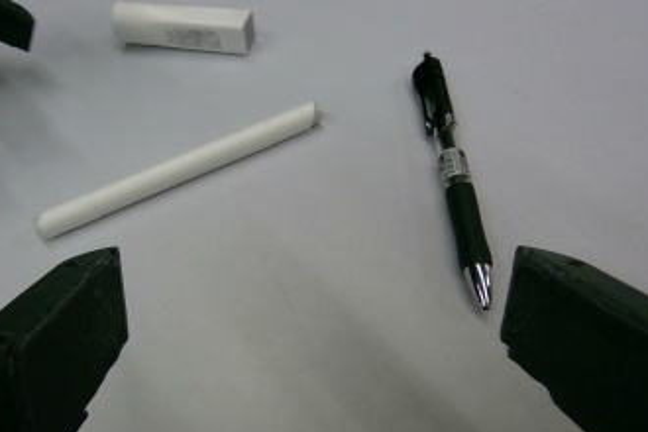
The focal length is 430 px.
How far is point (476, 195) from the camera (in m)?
0.178
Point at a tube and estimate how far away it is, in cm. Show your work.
Position in the image: (183, 26)
Edge pixels: (113, 24), (254, 32)
Size in pixels = √((254 − 113)² + (32 − 24)²) = 141 px
Real size ≈ 9.0 cm
Depth = focal length × real size / size in pixels = 430 × 9.0 / 141 = 27.4 cm
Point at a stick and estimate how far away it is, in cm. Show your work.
Position in the image: (177, 165)
Edge pixels: (36, 229), (321, 111)
Size in pixels = √((321 − 36)² + (229 − 111)²) = 308 px
Real size ≈ 14.5 cm
Depth = focal length × real size / size in pixels = 430 × 14.5 / 308 = 20.2 cm
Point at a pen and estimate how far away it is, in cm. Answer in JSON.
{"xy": [452, 187], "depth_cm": 17.9}
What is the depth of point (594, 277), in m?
0.075
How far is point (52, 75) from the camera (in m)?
0.274
